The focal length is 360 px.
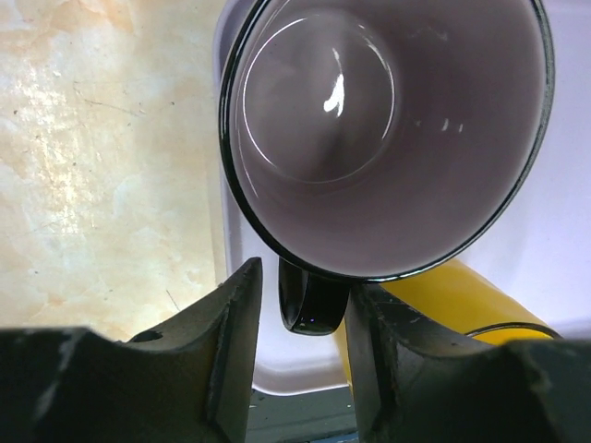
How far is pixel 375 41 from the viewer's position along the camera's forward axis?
6.08 inches

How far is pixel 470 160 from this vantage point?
0.384ft

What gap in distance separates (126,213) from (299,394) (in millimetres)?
157

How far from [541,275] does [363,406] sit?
0.209 metres

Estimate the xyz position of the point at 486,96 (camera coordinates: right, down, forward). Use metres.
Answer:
(0.057, -0.039, 0.110)

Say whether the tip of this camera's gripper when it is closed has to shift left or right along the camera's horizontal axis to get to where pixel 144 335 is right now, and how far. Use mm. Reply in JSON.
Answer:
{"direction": "left", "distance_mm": 33}

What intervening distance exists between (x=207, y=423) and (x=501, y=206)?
0.097m

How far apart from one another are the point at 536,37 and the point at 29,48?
0.176 meters

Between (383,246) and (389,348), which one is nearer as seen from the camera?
(389,348)

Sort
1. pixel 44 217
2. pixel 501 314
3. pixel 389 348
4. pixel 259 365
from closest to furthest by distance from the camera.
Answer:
pixel 389 348
pixel 501 314
pixel 44 217
pixel 259 365

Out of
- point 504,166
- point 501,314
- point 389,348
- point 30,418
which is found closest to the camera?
point 30,418

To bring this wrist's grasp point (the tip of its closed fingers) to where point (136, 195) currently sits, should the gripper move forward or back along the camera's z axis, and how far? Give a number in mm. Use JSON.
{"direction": "forward", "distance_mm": 21}

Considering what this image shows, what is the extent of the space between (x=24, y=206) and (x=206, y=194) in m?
0.081

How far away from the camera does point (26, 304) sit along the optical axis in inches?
7.02

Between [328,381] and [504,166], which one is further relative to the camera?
[328,381]

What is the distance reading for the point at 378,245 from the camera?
114 mm

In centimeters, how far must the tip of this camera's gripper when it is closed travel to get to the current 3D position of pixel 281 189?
3.5

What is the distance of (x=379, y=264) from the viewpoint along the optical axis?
4.22 inches

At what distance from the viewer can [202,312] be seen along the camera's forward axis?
0.091 metres

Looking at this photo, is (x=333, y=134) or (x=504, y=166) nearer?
(x=504, y=166)

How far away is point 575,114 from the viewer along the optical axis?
20.0cm

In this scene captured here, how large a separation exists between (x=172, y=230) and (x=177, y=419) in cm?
13.2

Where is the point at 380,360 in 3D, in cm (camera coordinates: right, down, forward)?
(1.6, 2.8, 7.2)

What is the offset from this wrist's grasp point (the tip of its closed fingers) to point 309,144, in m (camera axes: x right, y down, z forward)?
(0.003, -0.055, 0.018)

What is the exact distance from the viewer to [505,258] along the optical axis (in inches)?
9.03

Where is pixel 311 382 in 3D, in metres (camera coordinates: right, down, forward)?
(0.007, 0.103, 0.230)

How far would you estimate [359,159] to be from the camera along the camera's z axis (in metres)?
0.171
